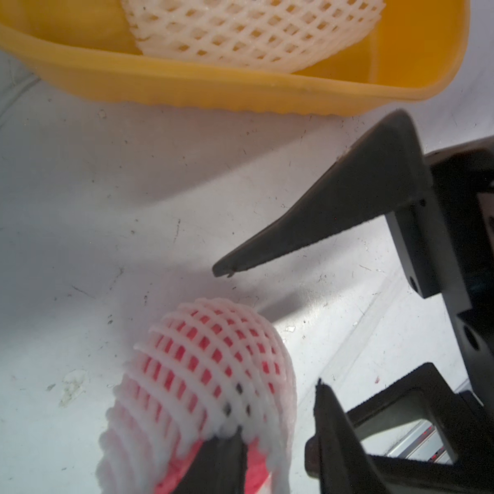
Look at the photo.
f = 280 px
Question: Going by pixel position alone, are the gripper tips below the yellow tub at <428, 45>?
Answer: Yes.

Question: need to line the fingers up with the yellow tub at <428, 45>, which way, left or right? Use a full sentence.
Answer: The yellow tub at <428, 45> lies to the gripper's right.

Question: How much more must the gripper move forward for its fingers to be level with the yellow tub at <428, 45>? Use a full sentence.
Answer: The along-axis distance from the fingertips to the yellow tub at <428, 45> works out to 144 mm.

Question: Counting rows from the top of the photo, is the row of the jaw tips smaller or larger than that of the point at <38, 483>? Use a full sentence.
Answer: The row number is smaller for the jaw tips.

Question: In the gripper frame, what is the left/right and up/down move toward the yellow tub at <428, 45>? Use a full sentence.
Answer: The in-plane displacement from the gripper axis to the yellow tub at <428, 45> amounts to 89 mm to the right and 113 mm up.

